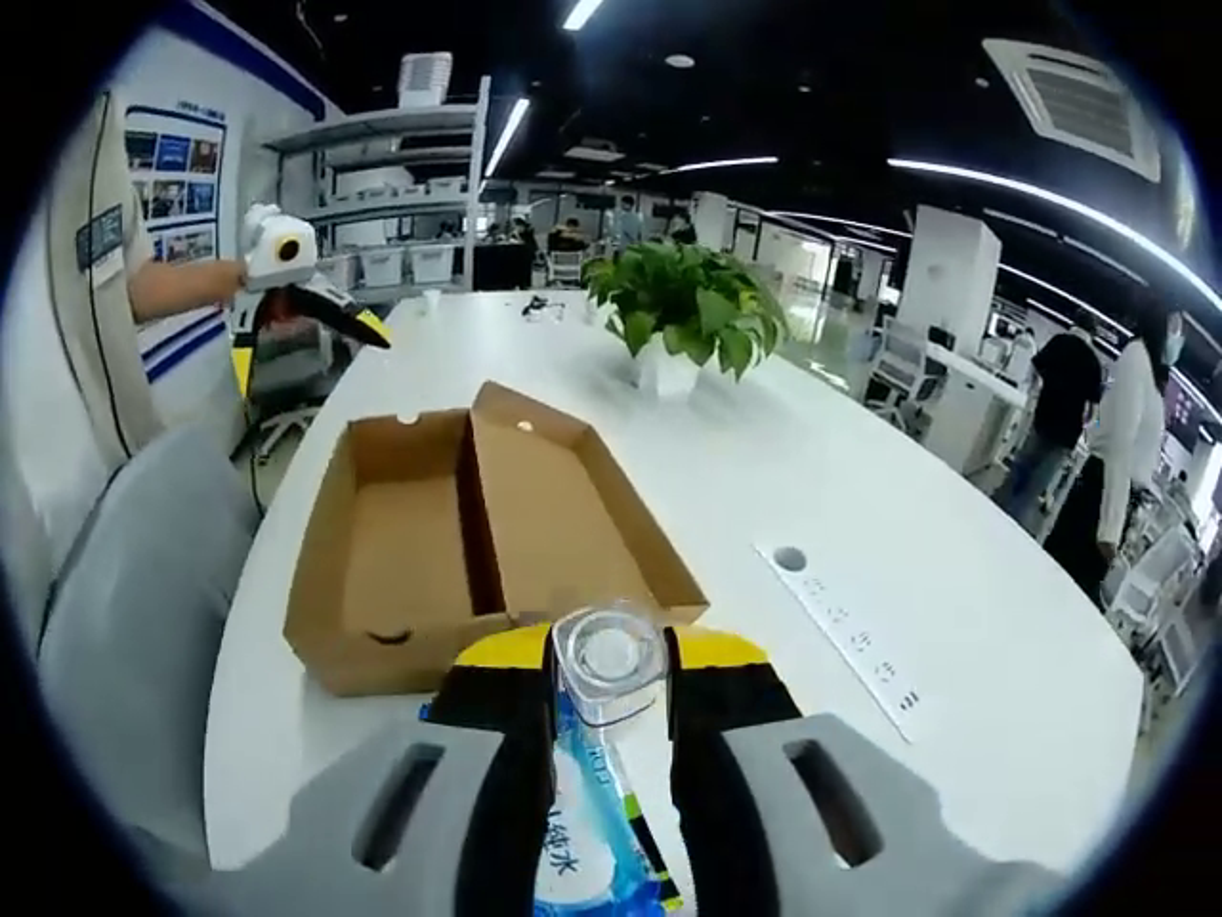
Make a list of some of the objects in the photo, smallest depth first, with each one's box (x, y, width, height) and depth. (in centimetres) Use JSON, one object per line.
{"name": "white power strip", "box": [756, 544, 174, 199], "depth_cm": 30.7}
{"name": "brown cardboard box", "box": [284, 382, 424, 313], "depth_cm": 37.9}
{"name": "green potted plant", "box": [582, 243, 207, 152], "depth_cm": 62.9}
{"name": "gray chair", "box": [250, 319, 88, 145], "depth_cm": 161.4}
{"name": "white storage bin", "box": [319, 254, 38, 36], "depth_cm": 175.6}
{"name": "white storage bin", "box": [361, 246, 44, 41], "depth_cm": 198.0}
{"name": "white storage bin", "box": [411, 245, 43, 40], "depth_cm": 206.2}
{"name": "gray chair", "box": [865, 317, 80, 117], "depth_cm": 248.3}
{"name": "metal shelf", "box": [327, 145, 145, 29], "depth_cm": 264.7}
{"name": "white storage bin", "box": [428, 176, 36, 21], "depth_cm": 267.9}
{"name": "gray chair", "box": [548, 250, 38, 37], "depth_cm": 516.5}

